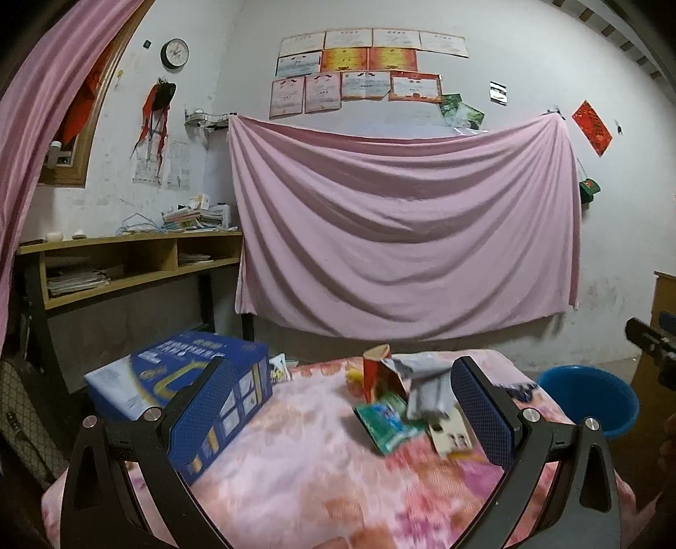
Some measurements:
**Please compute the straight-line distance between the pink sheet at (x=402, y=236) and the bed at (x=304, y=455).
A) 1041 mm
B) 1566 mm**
A) 1041 mm

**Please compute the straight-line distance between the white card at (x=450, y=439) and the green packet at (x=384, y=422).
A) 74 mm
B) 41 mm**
A) 74 mm

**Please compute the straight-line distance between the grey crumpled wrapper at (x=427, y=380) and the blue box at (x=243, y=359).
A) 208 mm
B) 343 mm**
A) 208 mm

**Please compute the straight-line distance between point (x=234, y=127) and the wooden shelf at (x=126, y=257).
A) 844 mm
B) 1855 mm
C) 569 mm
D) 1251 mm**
A) 844 mm

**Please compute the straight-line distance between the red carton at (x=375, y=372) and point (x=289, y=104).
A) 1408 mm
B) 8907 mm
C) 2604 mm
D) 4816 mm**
A) 1408 mm

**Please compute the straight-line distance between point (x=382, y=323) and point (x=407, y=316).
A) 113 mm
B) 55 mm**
A) 113 mm

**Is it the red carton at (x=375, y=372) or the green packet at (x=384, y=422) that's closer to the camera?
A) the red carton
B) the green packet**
B) the green packet

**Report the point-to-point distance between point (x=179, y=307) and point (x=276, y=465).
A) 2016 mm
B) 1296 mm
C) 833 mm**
B) 1296 mm

